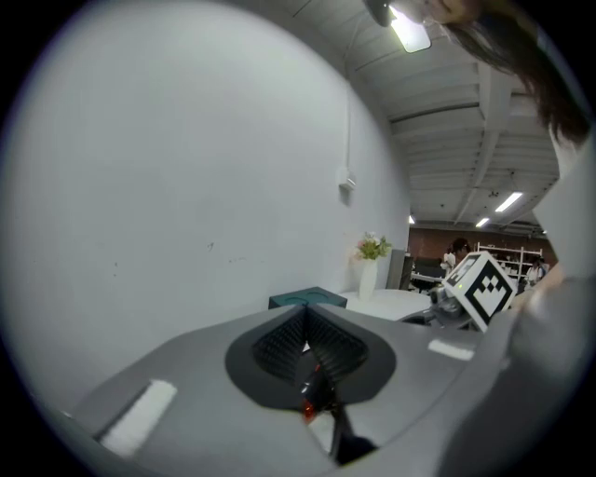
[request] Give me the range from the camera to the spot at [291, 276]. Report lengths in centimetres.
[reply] About 48.6 centimetres.
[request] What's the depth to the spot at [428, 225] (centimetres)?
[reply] About 368.6 centimetres.
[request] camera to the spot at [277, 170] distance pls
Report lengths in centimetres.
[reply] About 42.2 centimetres.
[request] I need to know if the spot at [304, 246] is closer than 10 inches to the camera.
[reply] Nope.
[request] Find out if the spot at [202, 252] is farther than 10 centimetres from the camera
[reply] Yep.
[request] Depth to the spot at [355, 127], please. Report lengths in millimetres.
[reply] About 697 millimetres.
